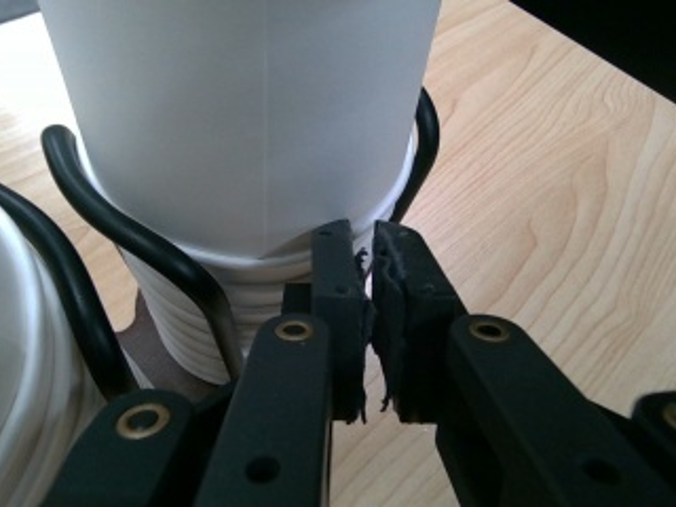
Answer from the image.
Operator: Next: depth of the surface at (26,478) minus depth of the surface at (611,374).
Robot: -17.0 centimeters
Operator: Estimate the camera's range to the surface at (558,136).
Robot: 33.1 centimeters
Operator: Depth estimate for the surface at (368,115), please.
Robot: 8.9 centimeters
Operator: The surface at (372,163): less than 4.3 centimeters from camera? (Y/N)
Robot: N
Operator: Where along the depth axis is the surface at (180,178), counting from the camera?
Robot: 8.9 centimeters
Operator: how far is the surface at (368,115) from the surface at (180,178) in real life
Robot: 3.9 centimeters
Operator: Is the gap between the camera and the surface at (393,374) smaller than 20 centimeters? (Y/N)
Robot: Y
